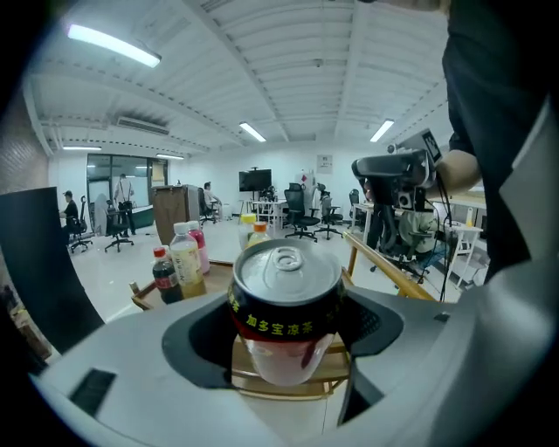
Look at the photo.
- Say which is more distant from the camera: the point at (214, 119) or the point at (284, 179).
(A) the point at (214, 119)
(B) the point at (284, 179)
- (B)
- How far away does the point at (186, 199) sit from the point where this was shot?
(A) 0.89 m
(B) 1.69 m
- (B)
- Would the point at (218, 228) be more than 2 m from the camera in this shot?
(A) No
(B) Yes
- (B)
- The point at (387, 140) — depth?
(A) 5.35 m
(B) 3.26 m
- (B)
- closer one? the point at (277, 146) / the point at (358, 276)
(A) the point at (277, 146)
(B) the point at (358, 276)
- (B)
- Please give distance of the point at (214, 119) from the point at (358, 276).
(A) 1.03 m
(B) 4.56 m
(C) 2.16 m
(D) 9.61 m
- (B)
